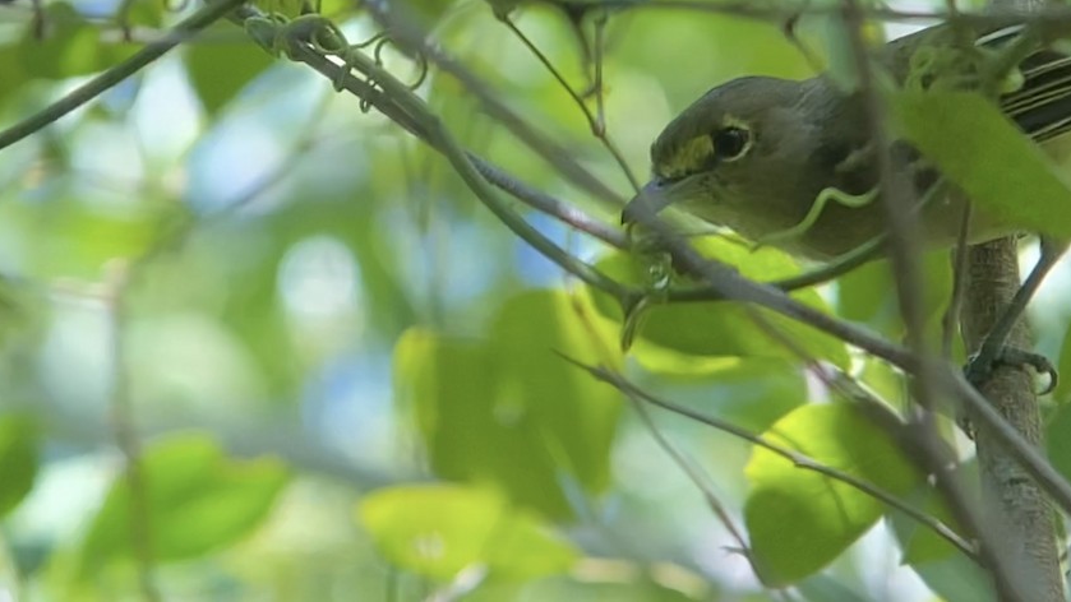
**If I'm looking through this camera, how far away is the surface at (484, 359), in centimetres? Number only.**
49.6

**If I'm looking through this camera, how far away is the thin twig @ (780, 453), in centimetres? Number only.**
39.0

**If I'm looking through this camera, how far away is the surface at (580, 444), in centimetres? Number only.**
49.1

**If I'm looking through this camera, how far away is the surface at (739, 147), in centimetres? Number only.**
59.5

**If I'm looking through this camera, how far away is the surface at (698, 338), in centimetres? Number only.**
42.5

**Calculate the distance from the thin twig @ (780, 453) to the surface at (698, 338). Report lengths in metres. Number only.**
0.041

